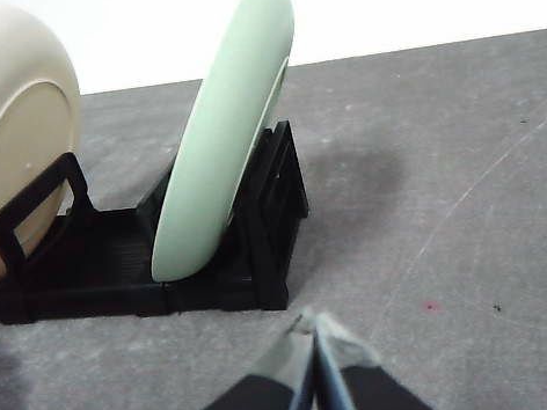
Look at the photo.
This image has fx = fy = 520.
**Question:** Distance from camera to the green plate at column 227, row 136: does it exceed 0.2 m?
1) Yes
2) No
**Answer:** 1) Yes

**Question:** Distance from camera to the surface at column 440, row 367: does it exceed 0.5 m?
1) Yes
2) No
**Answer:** 2) No

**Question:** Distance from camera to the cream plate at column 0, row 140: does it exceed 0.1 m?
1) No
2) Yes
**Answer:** 2) Yes

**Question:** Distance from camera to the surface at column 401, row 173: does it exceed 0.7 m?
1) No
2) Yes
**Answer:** 1) No

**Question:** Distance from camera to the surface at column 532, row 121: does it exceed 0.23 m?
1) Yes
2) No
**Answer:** 1) Yes

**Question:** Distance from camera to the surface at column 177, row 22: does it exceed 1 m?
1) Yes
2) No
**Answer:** 2) No

